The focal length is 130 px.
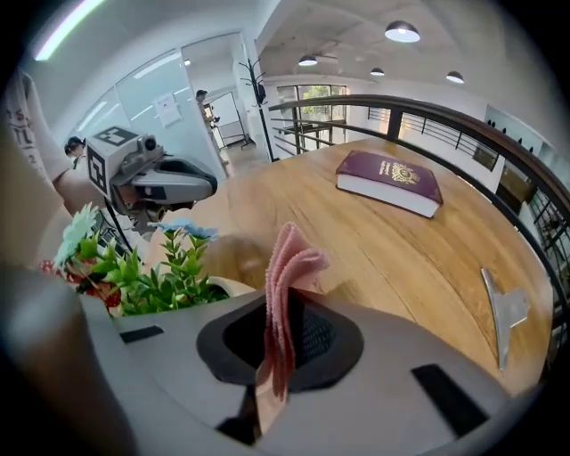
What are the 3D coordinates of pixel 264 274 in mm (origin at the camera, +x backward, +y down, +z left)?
(-186, 74, 31)

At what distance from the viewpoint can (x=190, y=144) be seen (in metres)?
1.669

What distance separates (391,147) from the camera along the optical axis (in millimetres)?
430

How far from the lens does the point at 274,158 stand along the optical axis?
218.2 cm

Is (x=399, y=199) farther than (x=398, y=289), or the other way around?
(x=399, y=199)

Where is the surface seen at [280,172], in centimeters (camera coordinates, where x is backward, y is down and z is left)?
(-38.6, -15.1, 1.5)

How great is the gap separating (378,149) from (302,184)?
385 millimetres

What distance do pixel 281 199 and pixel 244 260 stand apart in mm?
155

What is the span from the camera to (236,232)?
25.1 cm

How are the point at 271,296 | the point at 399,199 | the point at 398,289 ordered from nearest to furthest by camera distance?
the point at 271,296 → the point at 398,289 → the point at 399,199

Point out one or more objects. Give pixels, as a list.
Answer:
- cloth (288,286)
- plant (159,272)

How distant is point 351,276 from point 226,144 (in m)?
4.778

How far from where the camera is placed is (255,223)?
0.258 metres

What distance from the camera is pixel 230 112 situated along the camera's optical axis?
119.08 inches

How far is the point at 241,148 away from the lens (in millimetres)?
3556

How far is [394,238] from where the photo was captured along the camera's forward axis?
182mm

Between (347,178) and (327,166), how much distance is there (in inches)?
5.57

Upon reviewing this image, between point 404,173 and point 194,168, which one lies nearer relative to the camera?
point 194,168
